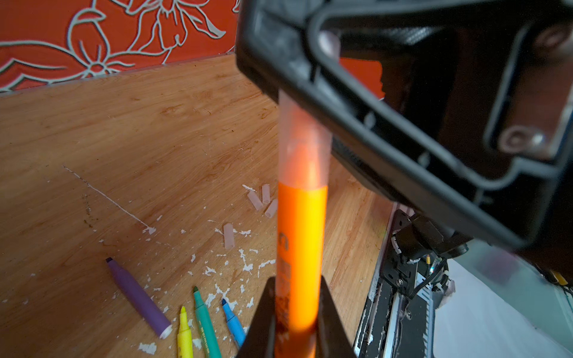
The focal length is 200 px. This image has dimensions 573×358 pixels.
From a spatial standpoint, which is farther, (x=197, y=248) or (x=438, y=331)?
(x=438, y=331)

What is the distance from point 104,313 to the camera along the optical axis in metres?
0.238

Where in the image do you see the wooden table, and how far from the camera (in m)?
[155,139], 0.406 m

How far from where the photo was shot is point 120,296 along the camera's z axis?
0.252 metres

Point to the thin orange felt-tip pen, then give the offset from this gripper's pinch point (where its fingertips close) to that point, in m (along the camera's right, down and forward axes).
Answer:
[302, 248], offset (0.004, -0.029, -0.033)

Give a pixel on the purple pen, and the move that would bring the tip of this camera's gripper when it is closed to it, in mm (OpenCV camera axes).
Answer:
(139, 297), offset (-188, 95, 155)

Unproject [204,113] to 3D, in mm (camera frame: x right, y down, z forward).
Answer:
(-213, -138, 500)

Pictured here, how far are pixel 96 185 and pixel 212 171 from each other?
0.175m

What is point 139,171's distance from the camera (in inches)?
13.97

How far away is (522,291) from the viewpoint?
1.659 feet

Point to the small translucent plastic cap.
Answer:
(305, 145)

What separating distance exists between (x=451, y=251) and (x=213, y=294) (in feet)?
1.346

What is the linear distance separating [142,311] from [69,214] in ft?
0.562

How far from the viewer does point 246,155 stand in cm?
46.4

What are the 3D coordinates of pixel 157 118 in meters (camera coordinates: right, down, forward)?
(-0.290, -0.112, 0.440)

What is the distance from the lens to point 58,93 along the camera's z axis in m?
0.393

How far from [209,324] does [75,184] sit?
0.286 metres

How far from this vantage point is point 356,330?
1.059 ft

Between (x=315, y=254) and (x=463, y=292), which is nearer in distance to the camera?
(x=315, y=254)

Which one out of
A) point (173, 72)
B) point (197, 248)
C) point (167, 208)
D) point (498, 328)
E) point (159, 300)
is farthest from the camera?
point (173, 72)

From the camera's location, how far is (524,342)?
416 mm
